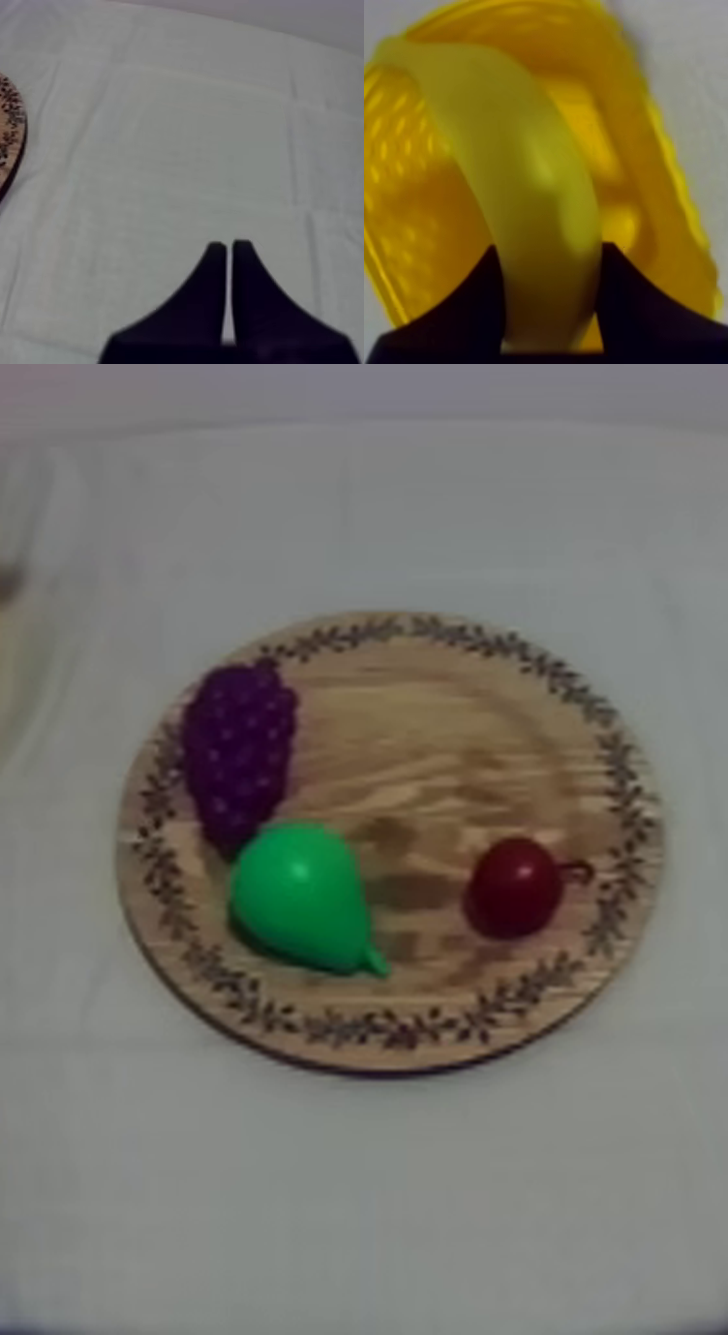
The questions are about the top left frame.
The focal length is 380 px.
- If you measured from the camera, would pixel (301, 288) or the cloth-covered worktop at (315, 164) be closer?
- That's pixel (301, 288).
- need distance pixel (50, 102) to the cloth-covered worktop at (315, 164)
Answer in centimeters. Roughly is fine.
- Looks like 31 centimeters.
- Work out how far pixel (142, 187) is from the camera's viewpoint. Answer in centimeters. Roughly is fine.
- Depth: 34 centimeters.
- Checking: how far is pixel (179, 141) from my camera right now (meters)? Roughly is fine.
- Roughly 0.39 meters.
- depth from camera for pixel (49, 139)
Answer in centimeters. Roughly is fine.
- It's about 37 centimeters away.
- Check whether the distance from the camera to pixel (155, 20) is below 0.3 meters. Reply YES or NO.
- NO
